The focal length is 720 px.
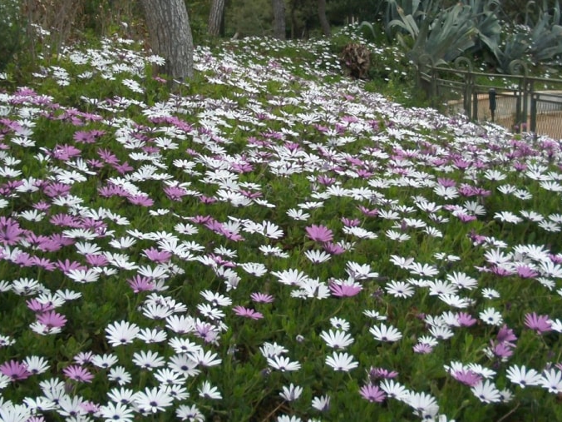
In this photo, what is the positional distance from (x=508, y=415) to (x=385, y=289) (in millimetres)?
783

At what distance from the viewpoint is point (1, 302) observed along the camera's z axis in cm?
233

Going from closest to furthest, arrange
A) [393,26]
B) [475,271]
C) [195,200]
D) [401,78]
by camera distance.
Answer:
1. [475,271]
2. [195,200]
3. [401,78]
4. [393,26]

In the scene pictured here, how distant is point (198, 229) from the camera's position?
297 centimetres

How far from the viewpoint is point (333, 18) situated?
2734cm

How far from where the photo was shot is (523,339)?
2263 millimetres

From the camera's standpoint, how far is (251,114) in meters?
5.21

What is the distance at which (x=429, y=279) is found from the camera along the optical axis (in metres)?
2.73

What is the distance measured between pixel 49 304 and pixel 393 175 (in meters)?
2.28

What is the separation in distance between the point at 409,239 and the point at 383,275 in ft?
0.83

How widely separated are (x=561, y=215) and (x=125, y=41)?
5794mm

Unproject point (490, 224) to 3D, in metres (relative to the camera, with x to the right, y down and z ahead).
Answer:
(1.01, 0.06, 3.45)

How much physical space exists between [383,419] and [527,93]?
6.75m

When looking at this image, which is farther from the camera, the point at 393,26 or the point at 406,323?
the point at 393,26

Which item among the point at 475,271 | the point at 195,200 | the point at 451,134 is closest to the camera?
the point at 475,271

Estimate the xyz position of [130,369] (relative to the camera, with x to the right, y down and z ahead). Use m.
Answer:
(-0.41, 0.44, 1.98)

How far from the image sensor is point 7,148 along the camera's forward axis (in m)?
3.60

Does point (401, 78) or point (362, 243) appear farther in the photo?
point (401, 78)

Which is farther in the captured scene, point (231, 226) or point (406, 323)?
point (231, 226)

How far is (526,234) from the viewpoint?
3.44 meters

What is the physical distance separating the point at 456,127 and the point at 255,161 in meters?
2.64

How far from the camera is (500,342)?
7.15 feet

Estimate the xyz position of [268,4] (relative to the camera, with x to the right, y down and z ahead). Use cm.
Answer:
(-62, -1068, 3729)
